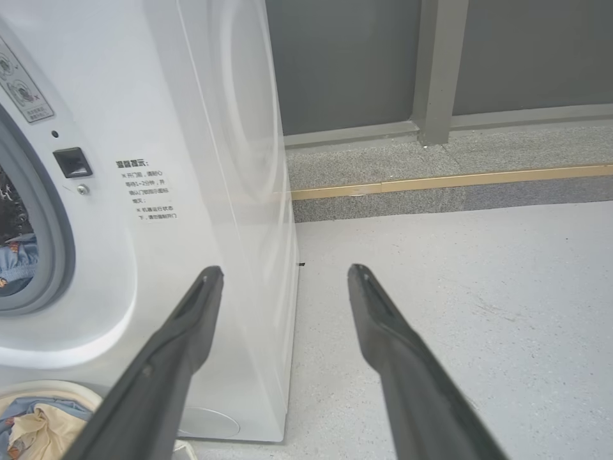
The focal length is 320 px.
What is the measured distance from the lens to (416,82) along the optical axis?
108.1 centimetres

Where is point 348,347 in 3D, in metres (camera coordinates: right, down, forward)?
(0.081, 0.231, 0.624)

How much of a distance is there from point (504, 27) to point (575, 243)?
0.676 m

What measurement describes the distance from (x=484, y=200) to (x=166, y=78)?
0.976m

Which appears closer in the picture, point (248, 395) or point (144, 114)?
point (144, 114)

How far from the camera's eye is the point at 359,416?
516 millimetres

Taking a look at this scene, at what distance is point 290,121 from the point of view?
3.769 feet

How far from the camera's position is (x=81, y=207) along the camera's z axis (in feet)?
0.817

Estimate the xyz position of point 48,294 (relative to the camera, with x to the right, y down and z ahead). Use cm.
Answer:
(-27.7, 7.0, 31.4)

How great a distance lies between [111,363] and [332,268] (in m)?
0.561

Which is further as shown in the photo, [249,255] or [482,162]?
[482,162]

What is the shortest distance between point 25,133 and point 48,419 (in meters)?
0.385

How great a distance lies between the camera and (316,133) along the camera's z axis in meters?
1.184

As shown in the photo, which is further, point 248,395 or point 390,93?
point 390,93

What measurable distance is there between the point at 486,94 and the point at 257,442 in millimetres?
1212

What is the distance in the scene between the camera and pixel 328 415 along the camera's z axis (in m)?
0.520

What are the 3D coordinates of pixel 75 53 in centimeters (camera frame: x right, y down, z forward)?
(-13.3, -10.2, 16.8)

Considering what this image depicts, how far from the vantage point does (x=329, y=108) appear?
1.136 meters

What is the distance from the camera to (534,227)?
87.1 cm

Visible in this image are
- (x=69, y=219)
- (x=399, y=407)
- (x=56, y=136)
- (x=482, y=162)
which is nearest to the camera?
(x=399, y=407)

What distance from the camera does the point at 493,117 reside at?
1124 millimetres

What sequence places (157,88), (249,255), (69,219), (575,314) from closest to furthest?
(157,88) < (69,219) < (249,255) < (575,314)

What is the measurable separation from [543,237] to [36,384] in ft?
3.546
